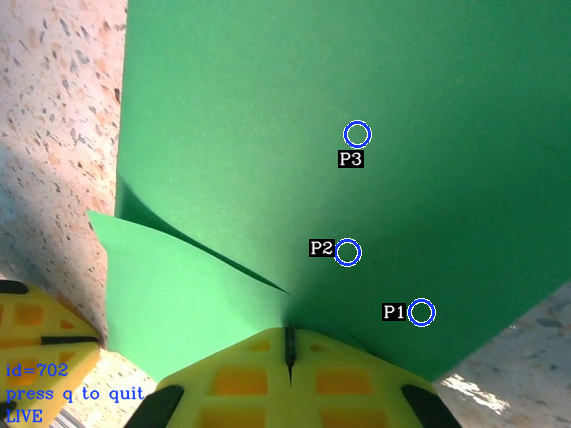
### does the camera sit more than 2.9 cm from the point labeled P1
yes

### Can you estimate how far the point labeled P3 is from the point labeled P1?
About 3.9 cm apart.

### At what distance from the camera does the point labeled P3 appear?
6.2 cm.

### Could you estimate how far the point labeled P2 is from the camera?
Estimated at 7.4 cm.

